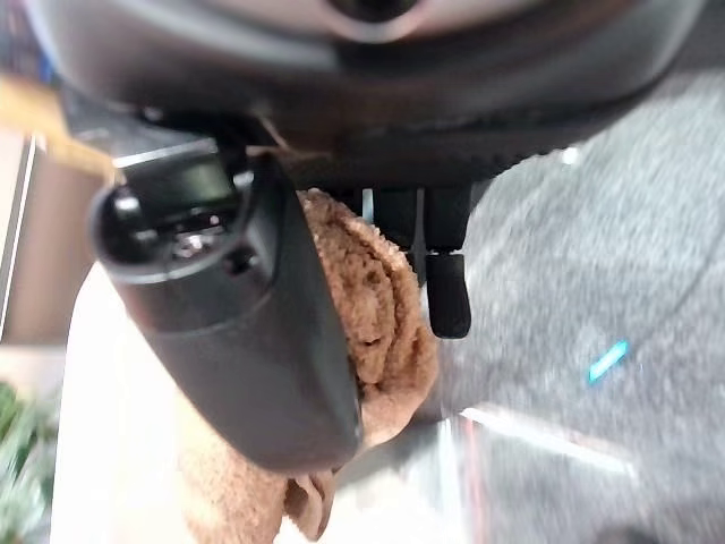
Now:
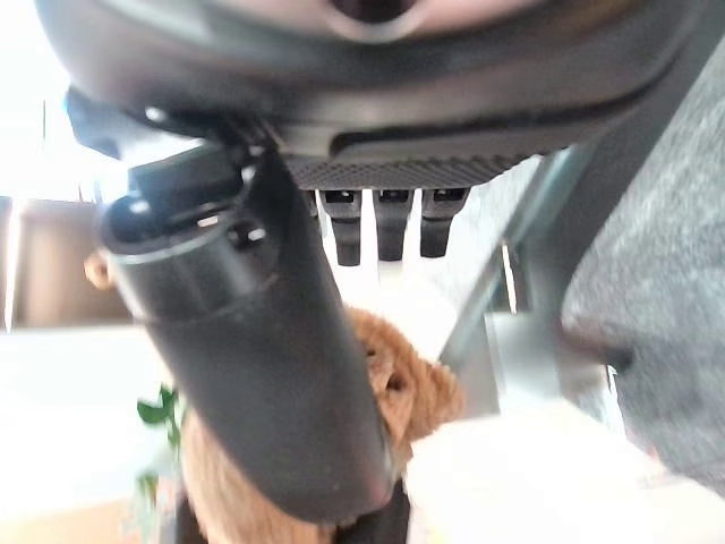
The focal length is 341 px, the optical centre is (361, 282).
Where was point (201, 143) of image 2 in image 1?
moved
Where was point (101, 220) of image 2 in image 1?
moved
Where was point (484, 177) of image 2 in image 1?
on the gripper
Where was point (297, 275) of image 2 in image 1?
on the gripper
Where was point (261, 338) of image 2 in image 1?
on the gripper
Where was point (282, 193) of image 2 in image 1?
on the gripper
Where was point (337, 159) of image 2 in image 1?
on the gripper
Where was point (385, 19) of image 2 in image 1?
on the gripper
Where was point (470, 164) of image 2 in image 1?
on the gripper
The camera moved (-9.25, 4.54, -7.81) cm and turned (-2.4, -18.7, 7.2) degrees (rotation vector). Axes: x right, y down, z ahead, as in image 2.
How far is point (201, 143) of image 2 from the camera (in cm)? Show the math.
Match in image 1: it moved, so can't triangulate
Depth ≈ 5.5 cm
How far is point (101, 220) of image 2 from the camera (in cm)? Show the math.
Match in image 1: it moved, so can't triangulate
Depth ≈ 5.6 cm
